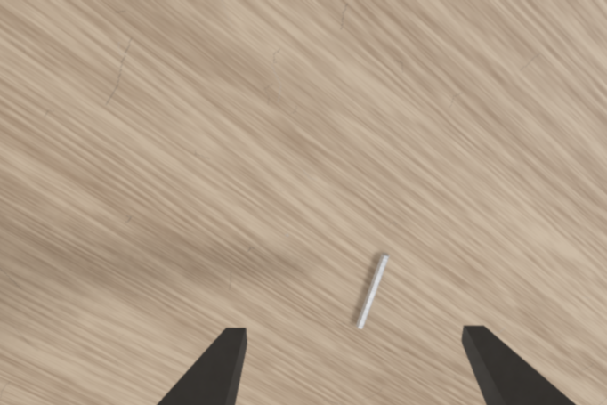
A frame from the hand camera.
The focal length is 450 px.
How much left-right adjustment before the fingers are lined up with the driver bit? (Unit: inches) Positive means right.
0.4
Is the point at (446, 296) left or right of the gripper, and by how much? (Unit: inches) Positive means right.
1.5
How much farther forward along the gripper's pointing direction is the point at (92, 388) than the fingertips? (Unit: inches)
1.5
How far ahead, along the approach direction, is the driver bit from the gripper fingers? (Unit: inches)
1.5
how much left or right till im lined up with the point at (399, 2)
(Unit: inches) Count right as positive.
0.5
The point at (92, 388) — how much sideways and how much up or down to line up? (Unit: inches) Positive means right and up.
-4.2, -2.3
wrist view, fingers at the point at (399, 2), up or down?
up
